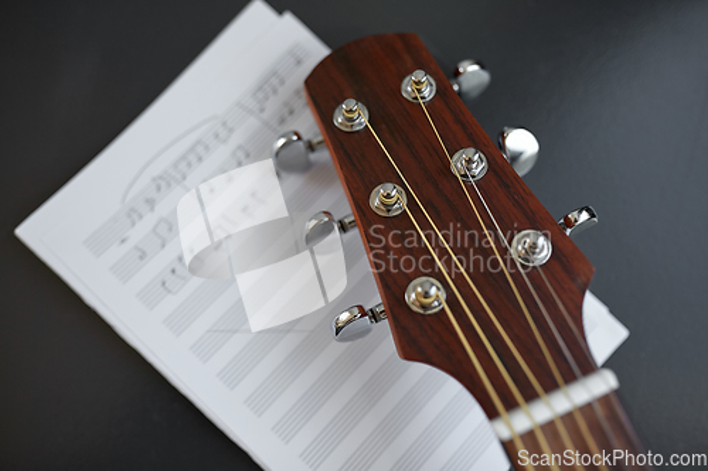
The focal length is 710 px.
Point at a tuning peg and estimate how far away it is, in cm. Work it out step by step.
Pixel: (356, 323)
Edges: (332, 334), (385, 310)
Span in the image = sqrt((385 - 332)^2 + (334 - 310)^2) = 58 px
Physical span ≈ 2.2 cm
Distance = focal length * physical span / span in the image = 710 * 2.2 / 58 = 26.9 cm
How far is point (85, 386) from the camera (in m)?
0.31
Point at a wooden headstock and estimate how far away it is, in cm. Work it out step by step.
Pixel: (472, 229)
Edges: (344, 47), (595, 467)
Span in the image = sqrt((595 - 344)^2 + (467 - 47)^2) = 489 px
Physical span ≈ 18.1 cm
Distance = focal length * physical span / span in the image = 710 * 18.1 / 489 = 26.3 cm
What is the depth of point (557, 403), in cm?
24.0
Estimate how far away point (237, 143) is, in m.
0.34
